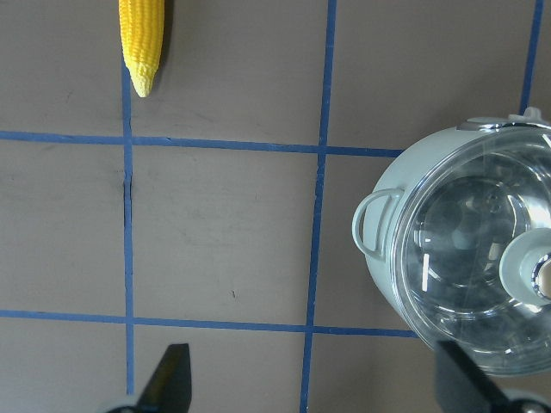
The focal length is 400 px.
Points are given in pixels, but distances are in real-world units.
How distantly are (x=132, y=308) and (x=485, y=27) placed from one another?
0.562 meters

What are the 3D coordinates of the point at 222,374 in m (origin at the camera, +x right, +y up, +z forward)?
(-0.078, -0.231, 0.545)

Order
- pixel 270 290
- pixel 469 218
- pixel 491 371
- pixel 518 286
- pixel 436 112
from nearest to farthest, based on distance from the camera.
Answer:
pixel 518 286 < pixel 491 371 < pixel 469 218 < pixel 436 112 < pixel 270 290

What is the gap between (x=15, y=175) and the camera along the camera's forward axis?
499 mm

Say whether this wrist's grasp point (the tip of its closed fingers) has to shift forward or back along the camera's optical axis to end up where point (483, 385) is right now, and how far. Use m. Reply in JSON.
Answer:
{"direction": "back", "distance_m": 0.047}

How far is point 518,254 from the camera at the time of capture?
1.117 ft

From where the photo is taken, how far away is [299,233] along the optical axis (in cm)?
50.9

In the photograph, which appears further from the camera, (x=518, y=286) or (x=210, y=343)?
(x=210, y=343)

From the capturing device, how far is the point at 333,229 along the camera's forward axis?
20.00 inches

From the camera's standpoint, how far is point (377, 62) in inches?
18.61

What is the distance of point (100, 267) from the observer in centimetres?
51.9

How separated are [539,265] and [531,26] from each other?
1.004 ft

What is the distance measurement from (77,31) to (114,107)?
9.5 centimetres

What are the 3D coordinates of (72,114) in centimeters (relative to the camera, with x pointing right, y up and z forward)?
(-25.2, 11.2, 48.6)

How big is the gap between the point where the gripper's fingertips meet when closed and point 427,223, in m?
0.341

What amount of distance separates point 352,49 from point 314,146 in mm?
122

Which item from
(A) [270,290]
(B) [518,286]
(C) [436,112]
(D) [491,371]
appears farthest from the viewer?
(A) [270,290]

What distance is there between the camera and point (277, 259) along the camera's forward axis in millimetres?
515

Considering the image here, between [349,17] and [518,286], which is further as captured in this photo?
[349,17]

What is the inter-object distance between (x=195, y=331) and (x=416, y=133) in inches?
15.09

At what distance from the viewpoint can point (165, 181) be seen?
0.499 metres

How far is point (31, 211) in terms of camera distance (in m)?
0.507

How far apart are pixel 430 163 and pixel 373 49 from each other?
0.176 m

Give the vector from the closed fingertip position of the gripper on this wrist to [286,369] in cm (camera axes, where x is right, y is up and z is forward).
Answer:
(-0.2, -16.5, 38.1)

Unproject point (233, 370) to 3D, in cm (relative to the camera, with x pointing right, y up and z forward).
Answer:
(-6.2, -22.5, 54.3)

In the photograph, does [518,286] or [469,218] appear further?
[469,218]

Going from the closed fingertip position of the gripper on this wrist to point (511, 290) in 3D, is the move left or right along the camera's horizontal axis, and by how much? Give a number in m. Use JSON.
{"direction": "right", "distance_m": 0.187}
